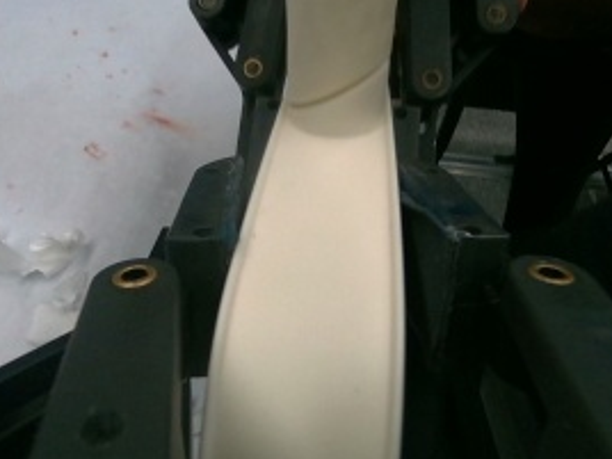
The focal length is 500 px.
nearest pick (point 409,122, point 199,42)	point 409,122
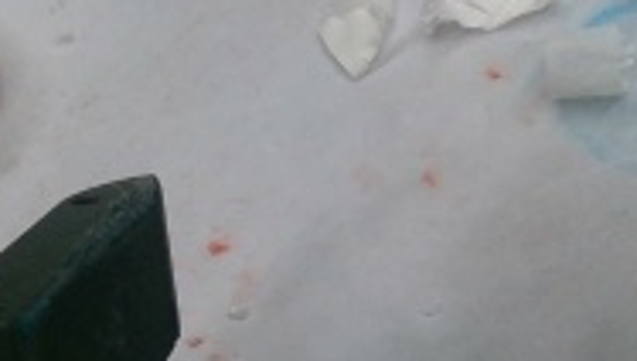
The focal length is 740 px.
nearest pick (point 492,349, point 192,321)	point 492,349
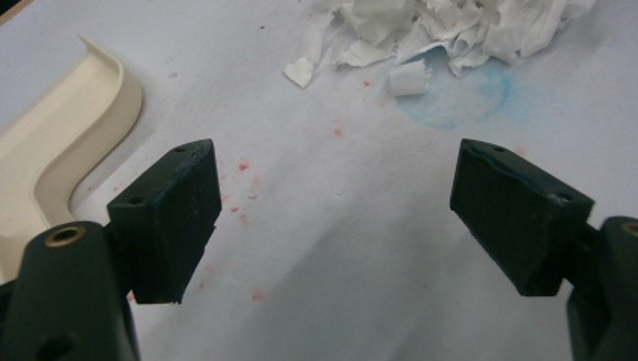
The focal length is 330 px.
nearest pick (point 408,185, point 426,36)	point 408,185
